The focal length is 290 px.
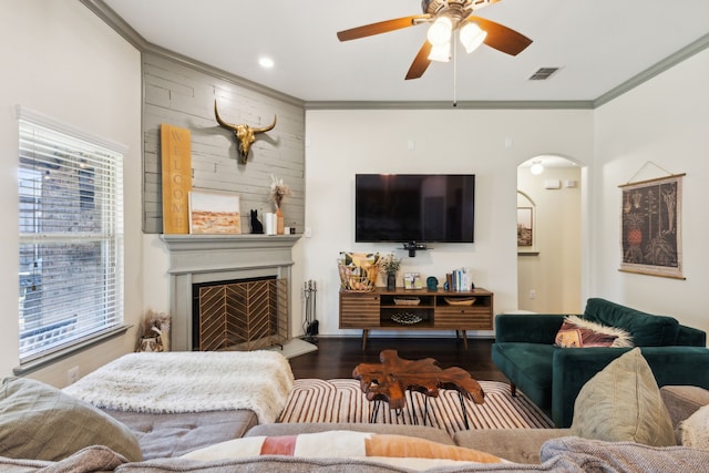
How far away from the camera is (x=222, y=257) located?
2951 mm

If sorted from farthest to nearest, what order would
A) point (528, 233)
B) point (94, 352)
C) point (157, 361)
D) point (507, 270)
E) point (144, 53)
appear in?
1. point (528, 233)
2. point (507, 270)
3. point (144, 53)
4. point (94, 352)
5. point (157, 361)

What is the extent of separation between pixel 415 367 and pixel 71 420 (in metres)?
1.59

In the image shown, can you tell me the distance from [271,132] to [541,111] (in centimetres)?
329

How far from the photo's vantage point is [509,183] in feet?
11.8

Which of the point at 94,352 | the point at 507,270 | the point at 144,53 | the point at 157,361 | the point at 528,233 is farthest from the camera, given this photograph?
the point at 528,233

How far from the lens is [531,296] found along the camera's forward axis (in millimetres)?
4699

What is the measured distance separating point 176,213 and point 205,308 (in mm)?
946

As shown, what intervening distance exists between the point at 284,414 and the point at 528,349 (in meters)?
1.82

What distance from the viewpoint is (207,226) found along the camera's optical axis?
2.85 meters

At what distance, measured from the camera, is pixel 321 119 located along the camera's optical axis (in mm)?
3633

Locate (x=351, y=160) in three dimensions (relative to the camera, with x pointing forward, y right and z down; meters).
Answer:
(3.63, -0.03, -0.95)

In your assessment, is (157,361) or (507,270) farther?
(507,270)

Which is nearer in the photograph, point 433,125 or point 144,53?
point 144,53

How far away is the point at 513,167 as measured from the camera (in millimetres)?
3607

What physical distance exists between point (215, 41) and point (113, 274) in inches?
84.2

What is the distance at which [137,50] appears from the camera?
8.32 feet

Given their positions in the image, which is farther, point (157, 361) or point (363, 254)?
point (363, 254)

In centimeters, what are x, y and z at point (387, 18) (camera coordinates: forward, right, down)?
(225, 25, -169)

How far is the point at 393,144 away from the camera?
3.63 m

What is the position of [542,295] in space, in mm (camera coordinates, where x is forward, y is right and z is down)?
(4691, 3025, 946)

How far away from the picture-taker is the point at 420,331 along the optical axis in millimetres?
3580

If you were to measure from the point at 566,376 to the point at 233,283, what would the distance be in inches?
113
